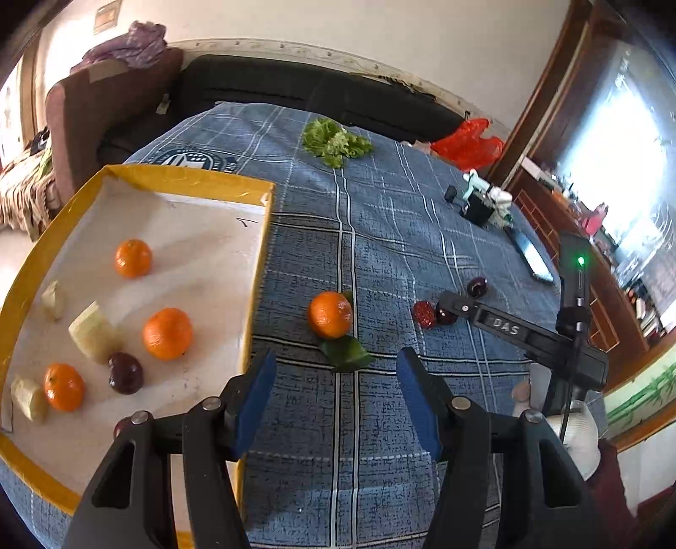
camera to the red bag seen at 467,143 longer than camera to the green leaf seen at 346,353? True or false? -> true
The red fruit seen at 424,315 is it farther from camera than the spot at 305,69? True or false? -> false
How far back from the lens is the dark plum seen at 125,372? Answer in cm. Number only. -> 11.8
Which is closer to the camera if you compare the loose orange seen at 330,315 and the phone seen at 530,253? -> loose orange
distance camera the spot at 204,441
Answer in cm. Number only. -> 5.8
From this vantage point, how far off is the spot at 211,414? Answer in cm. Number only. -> 7.1
